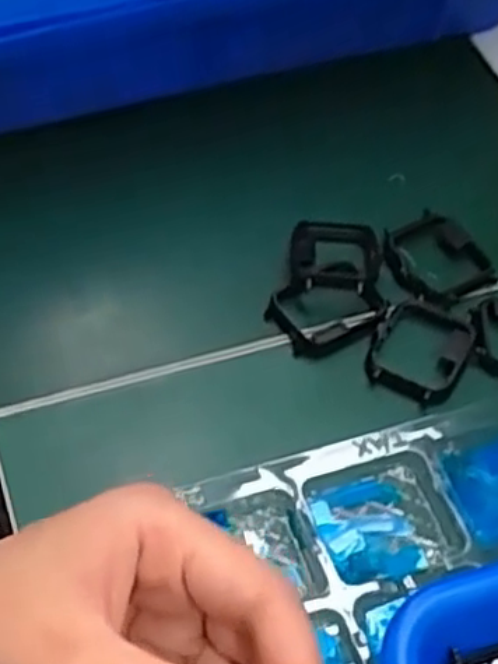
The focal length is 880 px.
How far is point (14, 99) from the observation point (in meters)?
0.44

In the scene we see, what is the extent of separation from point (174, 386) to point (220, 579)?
0.570 feet

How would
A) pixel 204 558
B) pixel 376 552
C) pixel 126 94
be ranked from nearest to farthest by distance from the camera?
pixel 204 558, pixel 376 552, pixel 126 94

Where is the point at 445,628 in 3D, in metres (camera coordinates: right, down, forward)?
(0.062, 0.094, 0.275)

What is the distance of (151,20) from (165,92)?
0.06m

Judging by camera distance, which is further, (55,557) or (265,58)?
(265,58)

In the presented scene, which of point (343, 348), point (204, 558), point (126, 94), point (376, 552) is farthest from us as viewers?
point (126, 94)

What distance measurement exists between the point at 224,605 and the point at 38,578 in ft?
0.15

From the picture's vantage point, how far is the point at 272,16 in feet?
1.43

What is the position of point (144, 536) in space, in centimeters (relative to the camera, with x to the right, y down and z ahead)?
(-2.5, 5.0, 20.9)

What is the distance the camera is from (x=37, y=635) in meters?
0.19

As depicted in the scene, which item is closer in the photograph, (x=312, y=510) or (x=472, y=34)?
(x=312, y=510)

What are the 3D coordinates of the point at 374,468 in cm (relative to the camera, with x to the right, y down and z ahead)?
(4.7, 5.3, 33.9)

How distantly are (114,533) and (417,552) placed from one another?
0.487 ft

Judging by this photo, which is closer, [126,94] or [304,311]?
[304,311]

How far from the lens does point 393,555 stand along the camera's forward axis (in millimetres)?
321

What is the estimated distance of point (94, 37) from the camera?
414mm

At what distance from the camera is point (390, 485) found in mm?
339

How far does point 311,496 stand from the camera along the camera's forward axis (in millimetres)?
331

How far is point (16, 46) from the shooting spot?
1.327 ft

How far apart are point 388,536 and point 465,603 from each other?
0.05 metres

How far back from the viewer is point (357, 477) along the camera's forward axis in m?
0.34

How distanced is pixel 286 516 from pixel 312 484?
1.6cm
